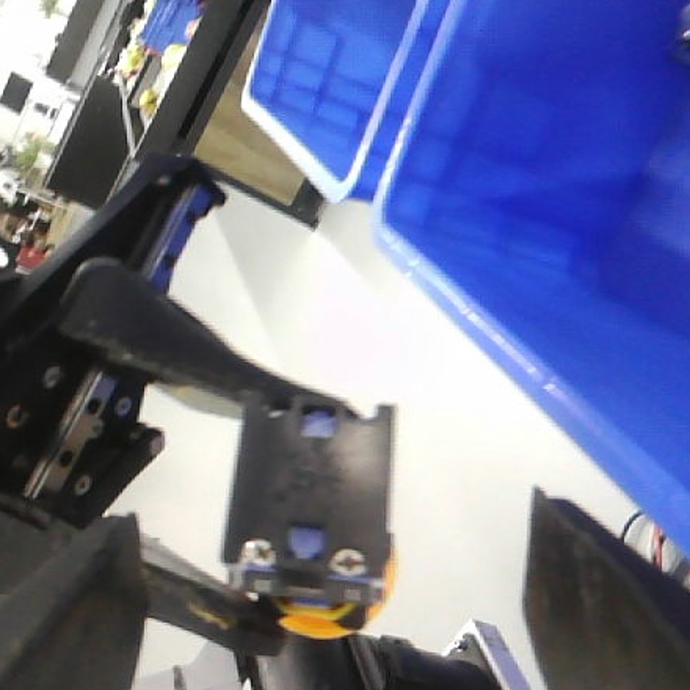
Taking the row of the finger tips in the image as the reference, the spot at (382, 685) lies below it.
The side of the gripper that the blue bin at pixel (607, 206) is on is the right.
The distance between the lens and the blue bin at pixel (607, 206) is 49.1 cm.
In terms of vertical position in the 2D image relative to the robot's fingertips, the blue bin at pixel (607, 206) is further up.
